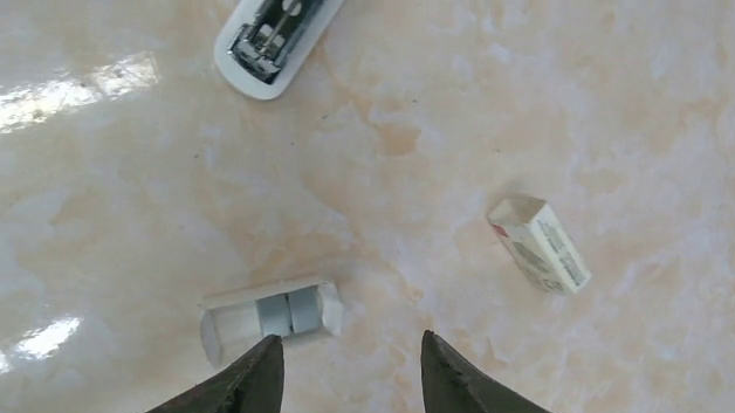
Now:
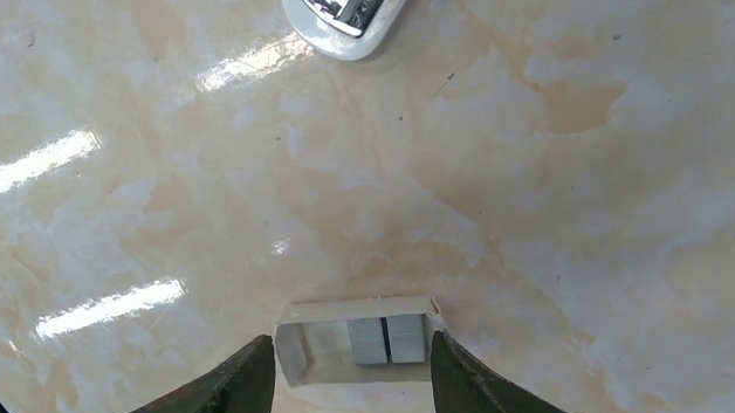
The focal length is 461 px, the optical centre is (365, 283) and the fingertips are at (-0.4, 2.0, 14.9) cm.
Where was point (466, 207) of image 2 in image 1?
[339, 206]
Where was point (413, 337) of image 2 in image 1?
[310, 307]
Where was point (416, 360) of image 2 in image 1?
[312, 328]
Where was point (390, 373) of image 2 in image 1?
[295, 342]
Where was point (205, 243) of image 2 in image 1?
[118, 251]
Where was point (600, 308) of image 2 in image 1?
[424, 271]
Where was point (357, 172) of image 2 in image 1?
[261, 183]
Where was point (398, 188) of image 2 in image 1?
[292, 195]
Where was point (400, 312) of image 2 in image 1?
[300, 287]
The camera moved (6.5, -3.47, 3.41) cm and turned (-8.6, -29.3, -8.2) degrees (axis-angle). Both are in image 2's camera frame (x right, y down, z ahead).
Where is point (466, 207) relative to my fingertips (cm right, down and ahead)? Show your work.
Match in image 1: (339, 206)
Lens distortion: small
Without the rotation = (339, 206) rotated by (8.6, 29.3, 8.2) degrees = (614, 133)
Disparity in x = 614 - 466 = 148 px
Pixels from centre = 614 - 365 = 249 px
Depth = (focal length * move right - pixels from centre * move ahead) / disparity = (461 * 6.5 - 249 * 3.41) / 148 = (2996.5 - 849.09) / 148 = 2147.41 / 148 = 14.5 cm
Right of the camera = (x - centre x) * depth / focal length = (466 - 365) * 14.5 / 461 = 3.2 cm
Down from the camera = (y - centre y) * depth / focal length = (207 - 283) * 14.5 / 461 = -2.4 cm
Offset = (right, down, depth) - fingertips = (3.2, -2.4, 14.5) - (-0.4, 2.0, 14.9) = (3.6, -4.4, -0.4) cm
Would closing now pinch that exact spot? no
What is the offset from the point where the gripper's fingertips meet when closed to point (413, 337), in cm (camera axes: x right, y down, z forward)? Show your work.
Match in image 1: (310, 307)
Lens distortion: small
Without the rotation = (310, 307) rotated by (8.6, 29.3, 8.2) degrees = (558, 245)
Disparity in x = 558 - 413 = 145 px
Pixels from centre = 558 - 365 = 193 px
Depth = (focal length * move right - pixels from centre * move ahead) / disparity = (461 * 6.5 - 193 * 3.41) / 145 = (2996.5 - 658.13) / 145 = 2338.37 / 145 = 16.1 cm
Right of the camera = (x - centre x) * depth / focal length = (413 - 365) * 16.1 / 461 = 1.7 cm
Down from the camera = (y - centre y) * depth / focal length = (337 - 283) * 16.1 / 461 = 1.9 cm
Offset = (right, down, depth) - fingertips = (1.7, 1.9, 16.1) - (-0.4, 2.0, 14.9) = (2.1, -0.1, 1.2) cm
Would closing now pinch that exact spot? maybe
